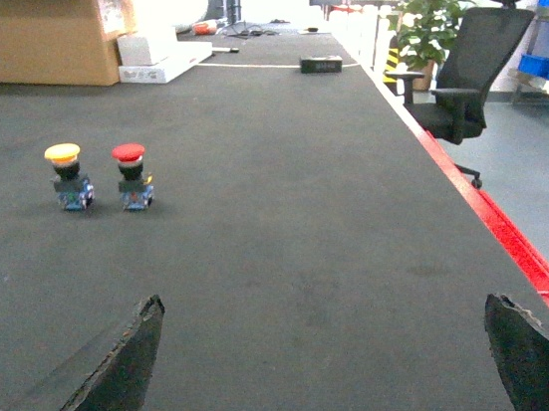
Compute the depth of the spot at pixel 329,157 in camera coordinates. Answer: 69.4 cm
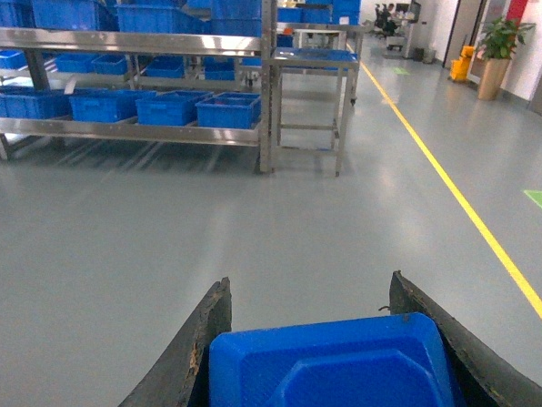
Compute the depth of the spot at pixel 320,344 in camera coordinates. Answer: 6.3 cm
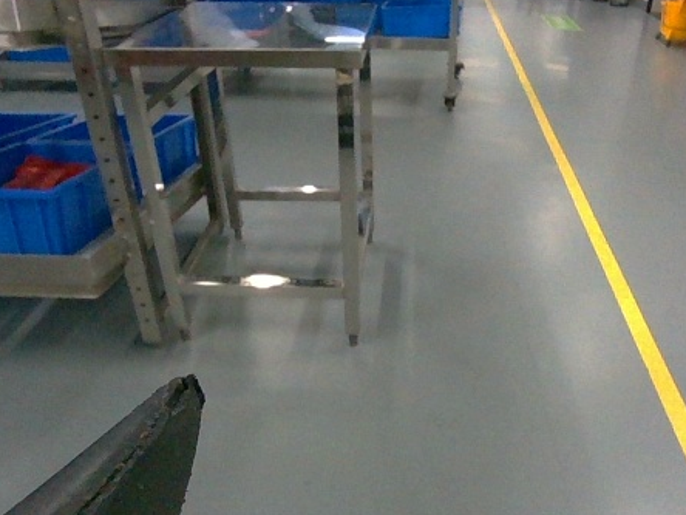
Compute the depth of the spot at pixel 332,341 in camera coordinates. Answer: 171.9 cm
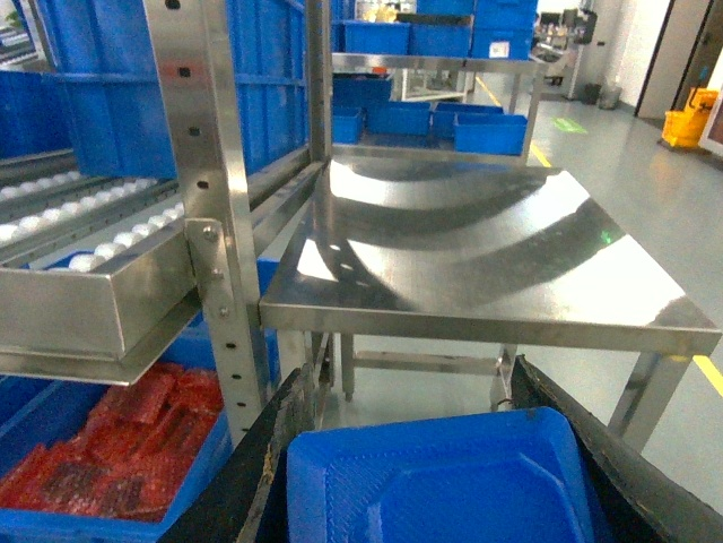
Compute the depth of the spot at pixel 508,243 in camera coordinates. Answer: 72.1 cm
